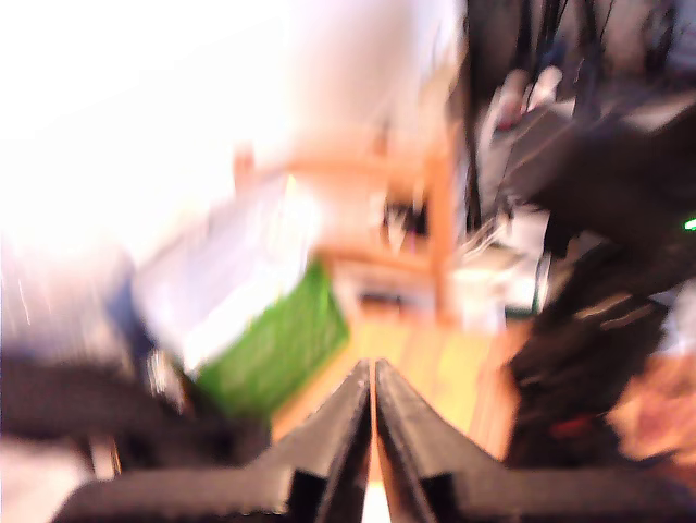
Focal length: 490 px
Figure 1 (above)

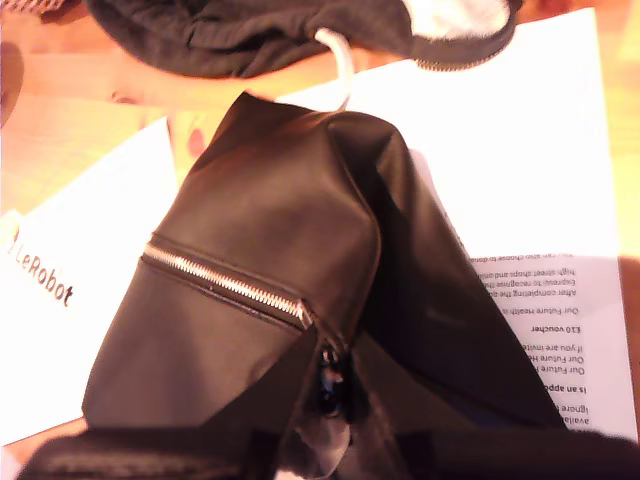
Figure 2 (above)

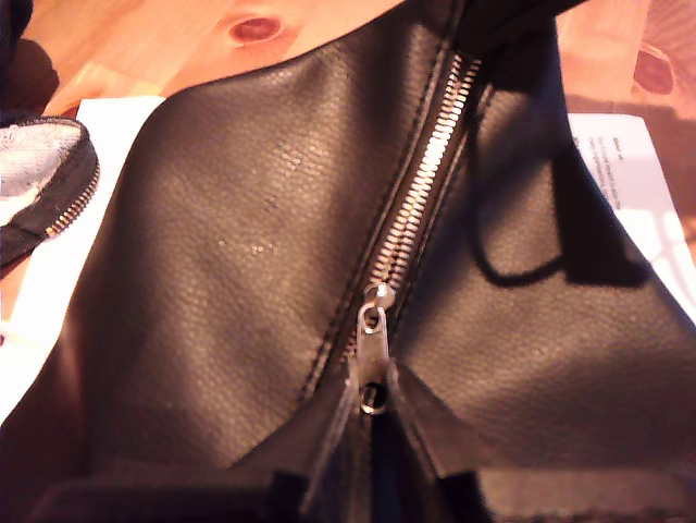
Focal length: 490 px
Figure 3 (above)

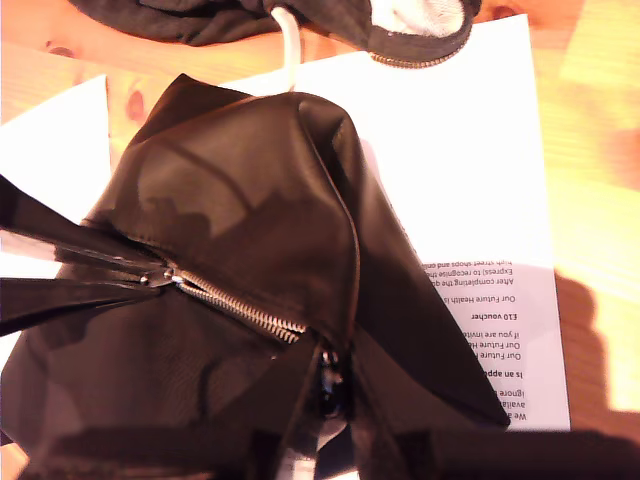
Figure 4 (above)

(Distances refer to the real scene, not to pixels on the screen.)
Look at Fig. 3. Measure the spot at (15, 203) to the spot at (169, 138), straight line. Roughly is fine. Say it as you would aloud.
thirteen centimetres
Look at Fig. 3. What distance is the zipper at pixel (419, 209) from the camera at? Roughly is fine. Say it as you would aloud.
fourteen centimetres
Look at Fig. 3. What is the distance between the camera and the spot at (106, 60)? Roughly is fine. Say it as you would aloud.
twenty-eight centimetres
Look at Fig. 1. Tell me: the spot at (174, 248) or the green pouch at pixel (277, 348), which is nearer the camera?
the spot at (174, 248)
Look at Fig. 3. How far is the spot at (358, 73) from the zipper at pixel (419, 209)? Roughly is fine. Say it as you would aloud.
five centimetres
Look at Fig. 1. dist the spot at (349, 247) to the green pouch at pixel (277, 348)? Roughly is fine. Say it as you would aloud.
twenty-three centimetres
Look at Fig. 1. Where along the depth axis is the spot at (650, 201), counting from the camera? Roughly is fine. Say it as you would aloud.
twenty-one centimetres
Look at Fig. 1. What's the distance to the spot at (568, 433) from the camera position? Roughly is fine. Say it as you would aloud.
twenty-five centimetres
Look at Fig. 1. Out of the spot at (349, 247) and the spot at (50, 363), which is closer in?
the spot at (50, 363)
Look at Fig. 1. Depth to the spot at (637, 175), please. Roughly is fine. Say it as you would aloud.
twenty-one centimetres
